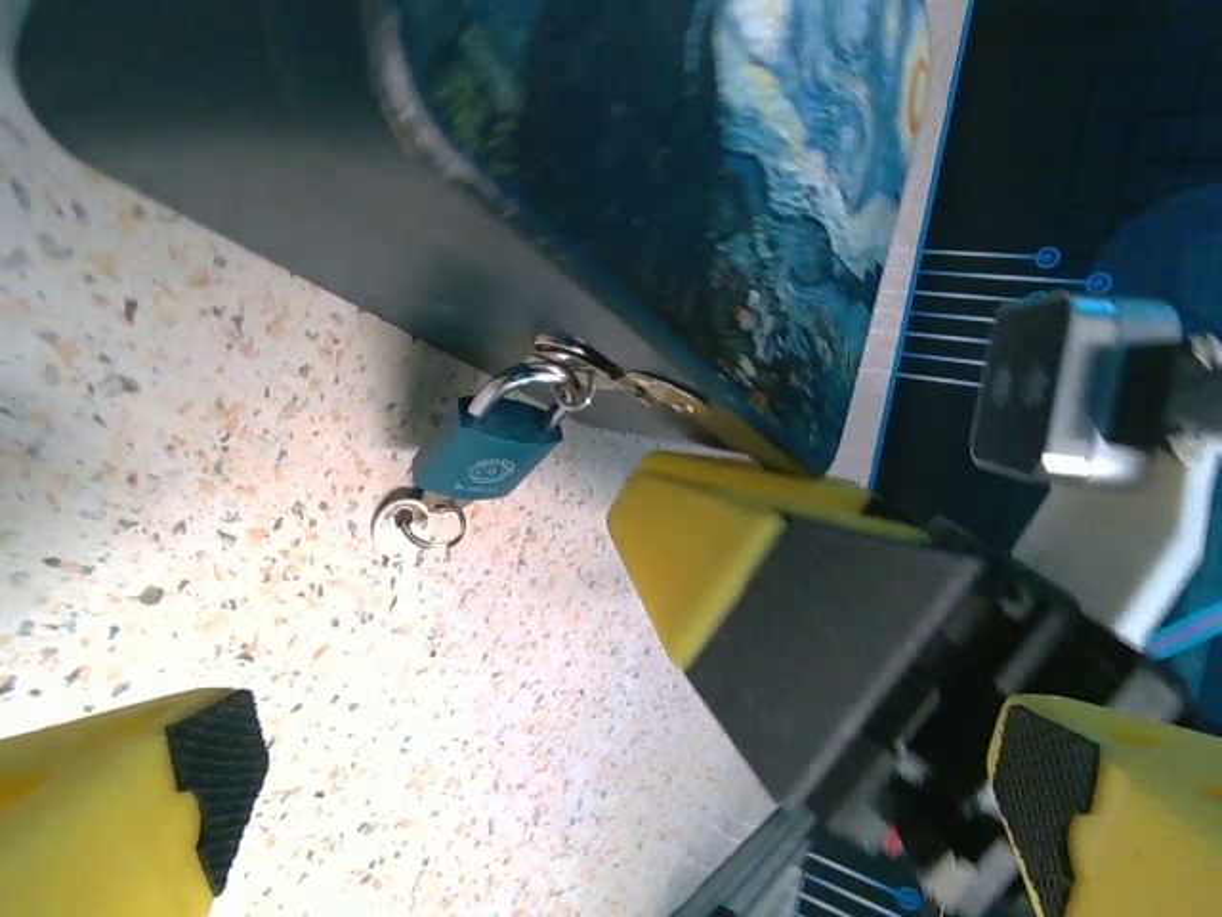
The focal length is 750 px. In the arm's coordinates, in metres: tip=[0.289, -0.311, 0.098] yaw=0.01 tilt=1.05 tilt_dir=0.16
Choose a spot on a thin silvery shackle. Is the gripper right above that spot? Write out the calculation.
Thin silvery shackle: at (506, 381)
Where the gripper would land: (214, 566)
Gap right in the picture ≈ 0.040 m
Gap up in the picture ≈ 0.031 m
Picture right, in the arm's axes = (cos(yaw), sin(yaw)) = (cos(0.01), sin(0.01)) = (1.000, 0.010)
Picture up, in the arm's axes = (-sin(yaw), cos(yaw)) = (-0.010, 1.000)
Move = gap right × picture right + gap up × picture up = 0.040 × (1.000, 0.010) + 0.031 × (-0.010, 1.000) = (0.040, 0.031) m
Target = tip + move = (0.289, -0.311) + (0.040, 0.031) = (0.329, -0.280) m
Length of the move = √(0.040² + 0.031²) = 0.051 m
Lined up (within 0.02 m)? 0.051 ≥ 0.02, so no
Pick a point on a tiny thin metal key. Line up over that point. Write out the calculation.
Tiny thin metal key: at (417, 520)
Where the gripper would land: (214, 566)
Gap right in the picture ≈ 0.049 m
Gap up in the picture ≈ -0.009 m, after correcting for the viewing angle (in raw pixels, the point is above the landing spot)
Picture right, in the arm's axes = (cos(yaw), sin(yaw)) = (cos(0.01), sin(0.01)) = (1.000, 0.010)
Picture up, in the arm's axes = (-sin(yaw), cos(yaw)) = (-0.010, 1.000)
Move = gap right × picture right + gap up × picture up = 0.049 × (1.000, 0.010) + (-0.009) × (-0.010, 1.000) = (0.049, -0.009) m
Target = tip + move = (0.289, -0.311) + (0.049, -0.009) = (0.338, -0.320) m
Length of the move = √(0.049² + (-0.009)²) = 0.050 m
Lined up before moving (within 0.02 m)? 0.050 ≥ 0.02, so no
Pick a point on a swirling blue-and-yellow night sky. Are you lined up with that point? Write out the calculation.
Swirling blue-and-yellow night sky: at (806, 119)
Where the gripper would land: (214, 566)
Gap right in the picture ≈ 0.081 m
Gap up in the picture ≈ 0.076 m
Picture right, in the arm's axes = (cos(yaw), sin(yaw)) = (cos(0.01), sin(0.01)) = (1.000, 0.010)
Picture up, in the arm's axes = (-sin(yaw), cos(yaw)) = (-0.010, 1.000)
Move = gap right × picture right + gap up × picture up = 0.081 × (1.000, 0.010) + 0.076 × (-0.010, 1.000) = (0.080, 0.077) m
Target = tip + move = (0.289, -0.311) + (0.080, 0.077) = (0.369, -0.234) m
Length of the move = √(0.080² + 0.077²) = 0.111 m
Lined up (within 0.02 m)? 0.111 ≥ 0.02, so no
